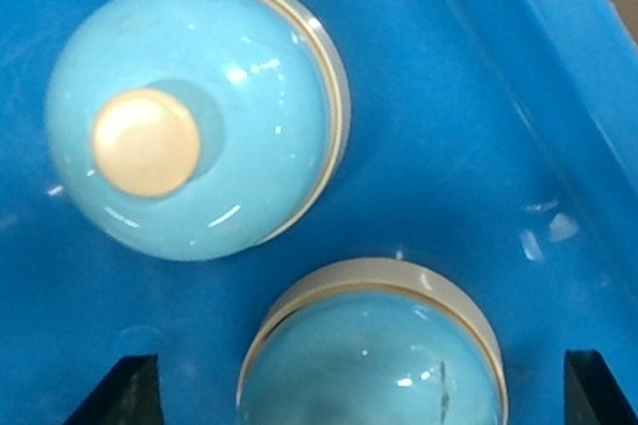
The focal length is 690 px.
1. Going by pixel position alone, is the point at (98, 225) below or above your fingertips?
In the image, the point at (98, 225) is above the fingertips.
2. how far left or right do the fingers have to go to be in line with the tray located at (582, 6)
4.4 cm to the right, roughly.
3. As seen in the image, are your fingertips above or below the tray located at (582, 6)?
The fingertips appear below the tray located at (582, 6) in the image.
